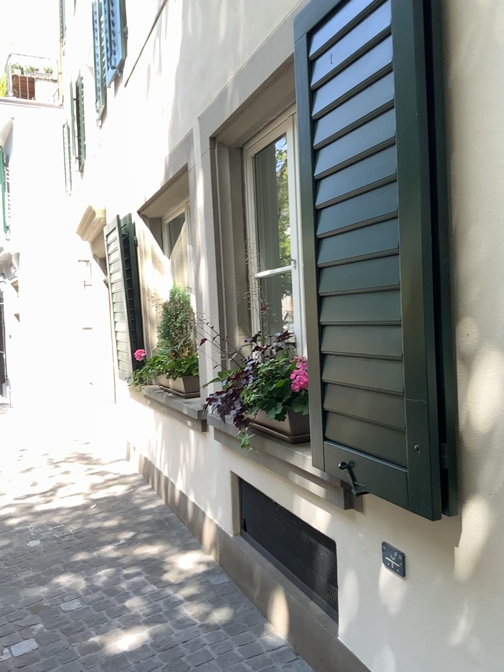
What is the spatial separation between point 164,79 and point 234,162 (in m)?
1.21

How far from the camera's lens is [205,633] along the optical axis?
8.56 feet

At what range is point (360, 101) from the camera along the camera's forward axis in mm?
1612

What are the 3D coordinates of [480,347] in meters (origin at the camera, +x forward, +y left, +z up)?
(1.37, -0.55, -0.03)

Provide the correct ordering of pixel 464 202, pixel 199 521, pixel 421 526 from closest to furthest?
1. pixel 464 202
2. pixel 421 526
3. pixel 199 521

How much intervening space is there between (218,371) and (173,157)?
1611mm

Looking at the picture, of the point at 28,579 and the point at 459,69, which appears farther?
the point at 28,579

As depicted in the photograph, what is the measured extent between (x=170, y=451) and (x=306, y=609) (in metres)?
2.17

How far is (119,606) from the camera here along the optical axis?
2925mm

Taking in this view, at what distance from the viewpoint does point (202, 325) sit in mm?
3347

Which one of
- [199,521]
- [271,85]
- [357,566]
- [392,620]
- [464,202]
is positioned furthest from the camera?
[199,521]

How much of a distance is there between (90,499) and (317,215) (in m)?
3.74

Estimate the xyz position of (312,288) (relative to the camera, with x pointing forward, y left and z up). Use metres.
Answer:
(1.89, -0.20, 0.16)

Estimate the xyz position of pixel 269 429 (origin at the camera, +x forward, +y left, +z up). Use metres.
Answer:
(2.31, -0.07, -0.38)

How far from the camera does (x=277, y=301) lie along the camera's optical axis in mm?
3060

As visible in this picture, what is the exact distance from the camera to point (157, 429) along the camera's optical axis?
484cm

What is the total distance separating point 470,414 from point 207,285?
80.4 inches

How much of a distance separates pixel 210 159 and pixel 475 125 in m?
1.99

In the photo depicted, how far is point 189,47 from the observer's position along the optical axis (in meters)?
3.34

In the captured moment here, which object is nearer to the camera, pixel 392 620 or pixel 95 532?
pixel 392 620

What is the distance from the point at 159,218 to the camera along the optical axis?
4.76 m

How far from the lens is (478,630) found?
1.44 meters

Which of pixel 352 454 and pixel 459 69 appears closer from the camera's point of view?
pixel 459 69
